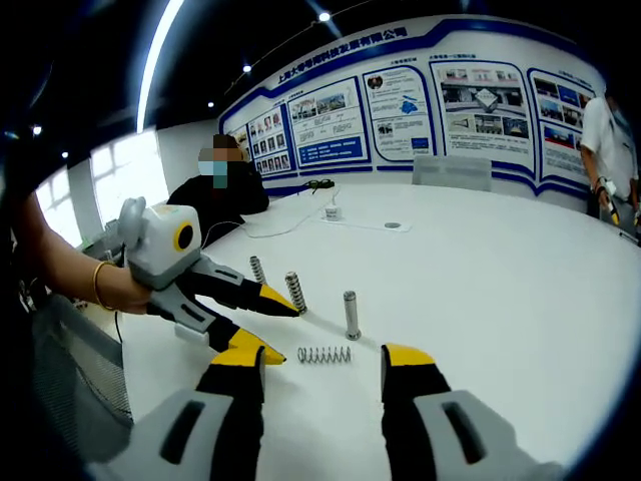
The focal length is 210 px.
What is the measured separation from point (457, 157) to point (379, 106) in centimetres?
148.2

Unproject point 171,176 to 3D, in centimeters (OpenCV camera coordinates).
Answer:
(-329.7, -153.7, 350.3)

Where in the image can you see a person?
[225, 175]

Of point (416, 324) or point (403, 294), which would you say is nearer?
point (416, 324)

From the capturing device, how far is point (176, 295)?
15.0 cm

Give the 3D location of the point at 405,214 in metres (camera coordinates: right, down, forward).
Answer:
(0.223, -0.091, 0.546)

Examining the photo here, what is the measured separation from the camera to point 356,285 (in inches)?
11.79

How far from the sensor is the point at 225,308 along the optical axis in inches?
11.32

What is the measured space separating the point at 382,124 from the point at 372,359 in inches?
91.65

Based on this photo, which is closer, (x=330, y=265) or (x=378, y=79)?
(x=330, y=265)

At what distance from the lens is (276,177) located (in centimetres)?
340.0

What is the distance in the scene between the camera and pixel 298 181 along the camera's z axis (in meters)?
3.120

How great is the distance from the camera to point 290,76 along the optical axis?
7.428ft

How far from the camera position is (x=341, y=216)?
586 millimetres

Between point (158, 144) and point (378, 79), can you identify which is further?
point (158, 144)

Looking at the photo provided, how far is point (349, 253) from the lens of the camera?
0.397 m

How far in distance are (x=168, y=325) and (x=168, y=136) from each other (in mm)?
4986

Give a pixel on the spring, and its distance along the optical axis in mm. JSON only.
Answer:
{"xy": [323, 355], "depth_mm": 190}

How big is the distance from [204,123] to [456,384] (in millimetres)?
5507
